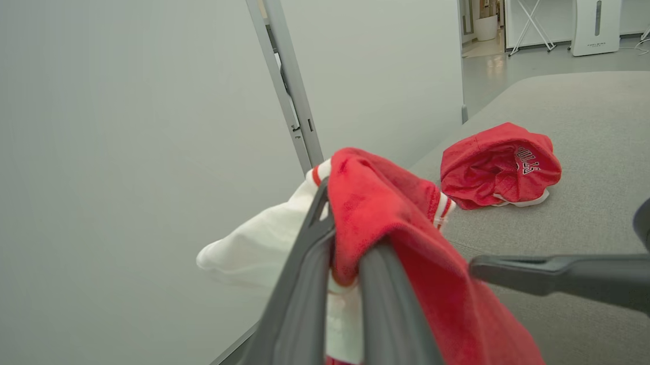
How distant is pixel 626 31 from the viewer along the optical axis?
2456 millimetres

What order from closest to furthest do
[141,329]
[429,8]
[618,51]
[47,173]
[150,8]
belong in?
1. [47,173]
2. [150,8]
3. [141,329]
4. [429,8]
5. [618,51]

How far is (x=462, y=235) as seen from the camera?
45.5 cm

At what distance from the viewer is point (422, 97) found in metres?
1.104

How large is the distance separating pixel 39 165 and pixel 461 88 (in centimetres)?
148.0

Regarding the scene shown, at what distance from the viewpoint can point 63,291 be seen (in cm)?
46.6

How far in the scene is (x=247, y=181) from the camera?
0.663 metres

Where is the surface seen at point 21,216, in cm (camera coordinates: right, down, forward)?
(-45.8, 5.2, 41.6)

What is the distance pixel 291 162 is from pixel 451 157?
393 millimetres

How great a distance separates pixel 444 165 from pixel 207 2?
1.832ft

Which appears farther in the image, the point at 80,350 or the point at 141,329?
the point at 141,329

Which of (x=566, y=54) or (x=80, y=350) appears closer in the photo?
(x=80, y=350)

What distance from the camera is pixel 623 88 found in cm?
72.3

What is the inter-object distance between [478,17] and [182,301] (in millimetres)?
5452

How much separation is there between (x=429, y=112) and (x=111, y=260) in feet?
3.725

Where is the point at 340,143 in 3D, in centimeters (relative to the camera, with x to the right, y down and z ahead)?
(4.9, -11.7, 83.9)

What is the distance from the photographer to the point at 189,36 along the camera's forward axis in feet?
1.735

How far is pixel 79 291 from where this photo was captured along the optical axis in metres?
0.481

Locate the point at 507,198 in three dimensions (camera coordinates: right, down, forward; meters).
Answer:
(0.290, 0.025, 0.437)

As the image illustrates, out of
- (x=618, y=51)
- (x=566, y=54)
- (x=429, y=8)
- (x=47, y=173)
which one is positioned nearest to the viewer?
(x=47, y=173)

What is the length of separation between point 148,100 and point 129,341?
46.0 centimetres

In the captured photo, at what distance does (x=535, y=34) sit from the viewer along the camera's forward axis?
124.50 inches
